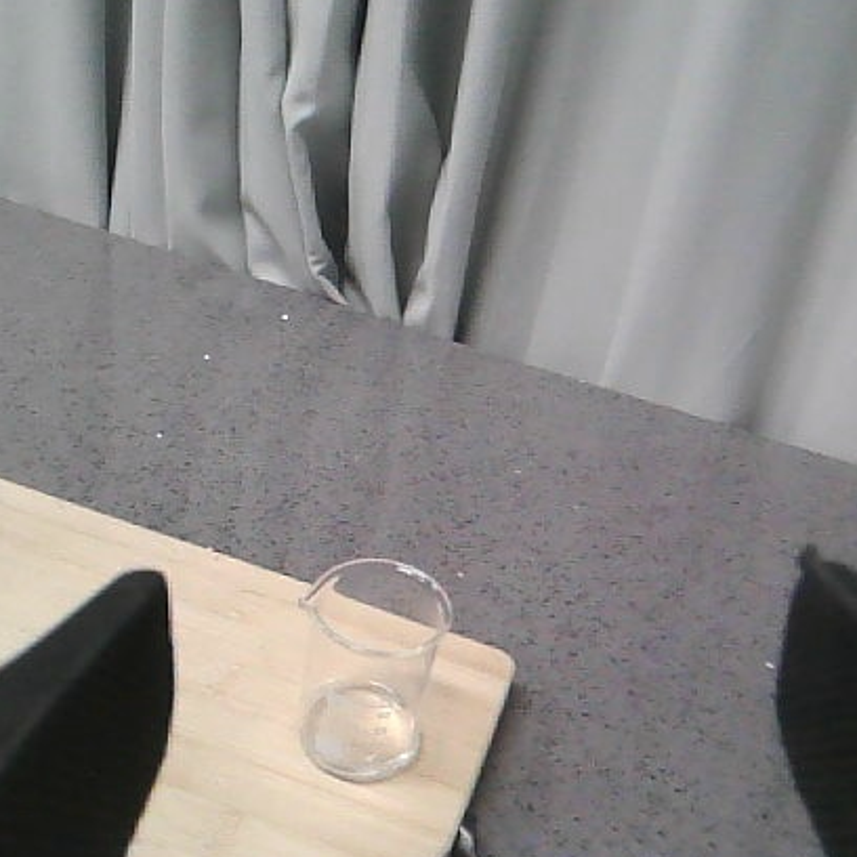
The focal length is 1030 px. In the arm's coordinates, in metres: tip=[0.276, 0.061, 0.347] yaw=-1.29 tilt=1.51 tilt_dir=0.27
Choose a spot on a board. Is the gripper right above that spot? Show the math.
Board: at (225, 727)
Spot straight below the gripper: below the image
Error right in the image ≈ -0.062 m
Error up in the image ≈ 0.193 m
Image right, in the arm's axes = (cos(yaw), sin(yaw)) = (cos(-1.29), sin(-1.29)) = (0.277, -0.961)
Image up, in the arm's axes = (-sin(yaw), cos(yaw)) = (0.961, 0.277)
Move = error right × image right + error up × image up = -0.062 × (0.277, -0.961) + 0.193 × (0.961, 0.277) = (0.168, 0.113) m
Target = tip + move = (0.276, 0.061) + (0.168, 0.113) = (0.444, 0.174) m
Distance to move = √(0.168² + 0.113²) = 0.202 m
Lined up (within 0.02 m)? 0.202 ≥ 0.02, so no
